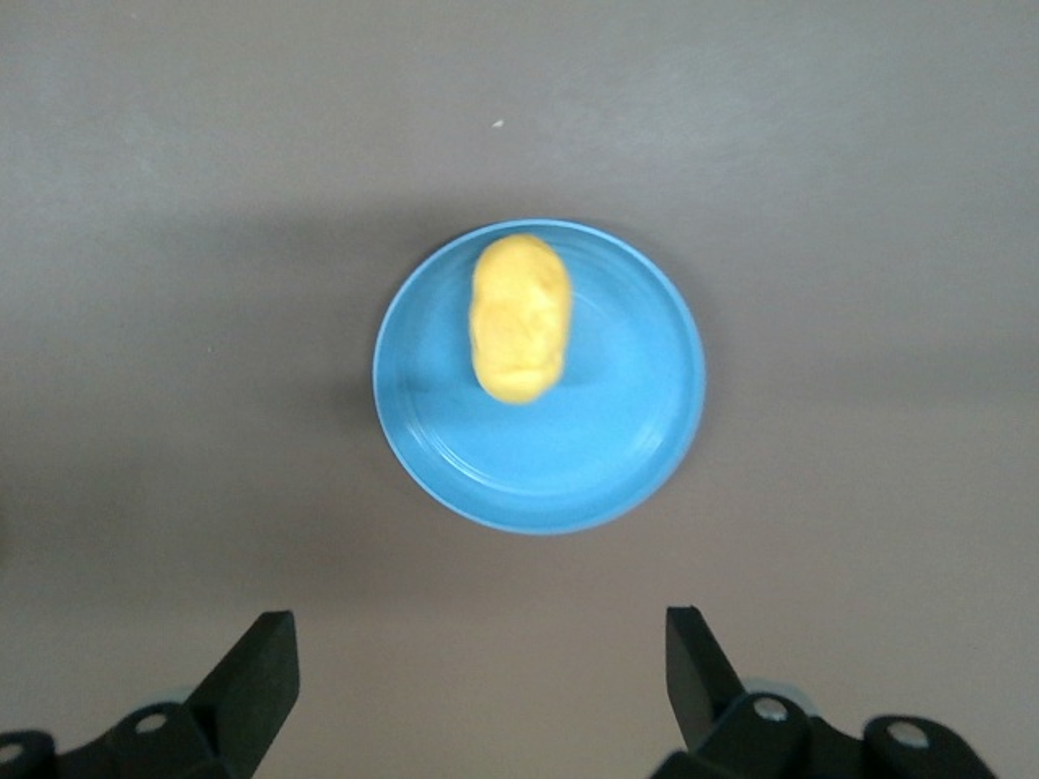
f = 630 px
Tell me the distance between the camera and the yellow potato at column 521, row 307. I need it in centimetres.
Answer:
33.3 cm
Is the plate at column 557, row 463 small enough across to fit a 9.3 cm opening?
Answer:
no
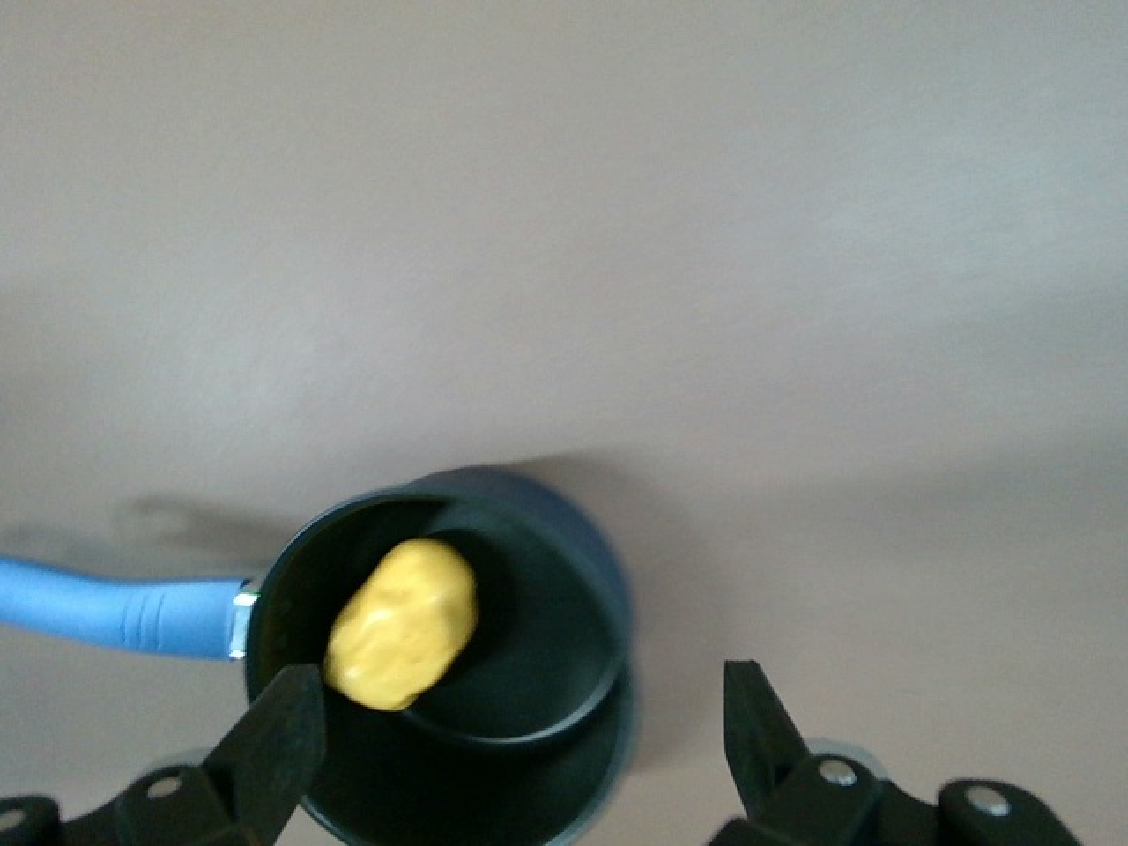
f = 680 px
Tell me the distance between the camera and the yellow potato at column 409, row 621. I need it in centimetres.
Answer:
28.4 cm
